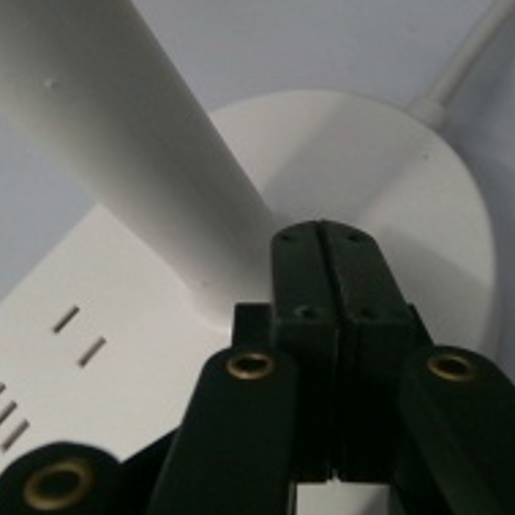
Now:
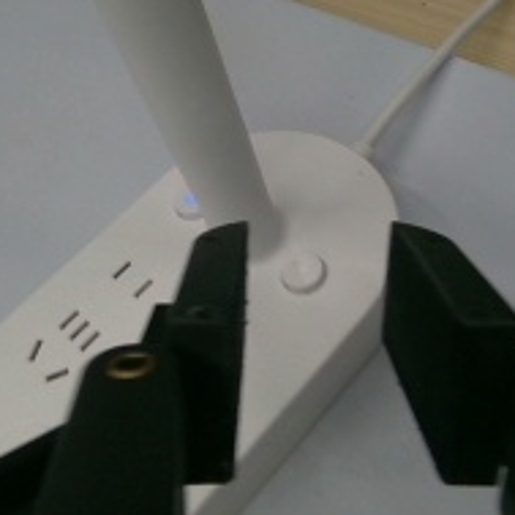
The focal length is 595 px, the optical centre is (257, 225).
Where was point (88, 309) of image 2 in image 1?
[17, 383]
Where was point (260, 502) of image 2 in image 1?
out of view
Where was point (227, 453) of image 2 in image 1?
on the gripper
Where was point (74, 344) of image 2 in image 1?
out of view
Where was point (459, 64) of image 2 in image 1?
out of view
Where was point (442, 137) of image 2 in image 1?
out of view
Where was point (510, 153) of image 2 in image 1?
out of view
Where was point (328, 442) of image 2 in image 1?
out of view
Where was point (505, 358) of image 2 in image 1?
on the gripper
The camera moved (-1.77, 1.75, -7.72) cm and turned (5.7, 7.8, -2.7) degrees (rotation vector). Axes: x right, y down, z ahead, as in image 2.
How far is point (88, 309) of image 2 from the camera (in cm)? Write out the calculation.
In image 1: (17, 383)
Lens distortion: small
Corrected for the turn = (17, 383) rotated by (-5.7, -7.8, 2.7) degrees = (-103, 447)
Disparity in x = -103 - 88 = -191 px
Pixels from centre = -103 - 257 = -360 px
Depth = (focal length * move right - pixels from centre * move ahead) / disparity = (595 * (-1.77) - (-360) * (-7.72)) / (-191) = (-1053.15 - 2779.2) / (-191) = -3832.35 / (-191) = 20.1 cm
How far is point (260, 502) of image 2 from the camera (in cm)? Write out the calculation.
In image 1: out of view, so can't triangulate
Depth: about 18.0 cm
